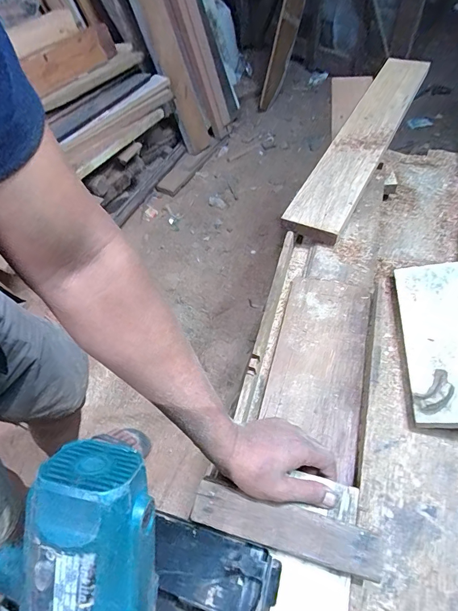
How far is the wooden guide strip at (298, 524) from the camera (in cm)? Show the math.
Edge pixels: (196, 496), (382, 561)
True size ~ 20.4 cm
Apparent size = sqrt((382 - 196)**2 + (561 - 496)**2) = 197 px
Focal length ~ 370 px
Depth = focal length * true size / apparent size = 370 * 20.4 / 197 = 38.3 cm
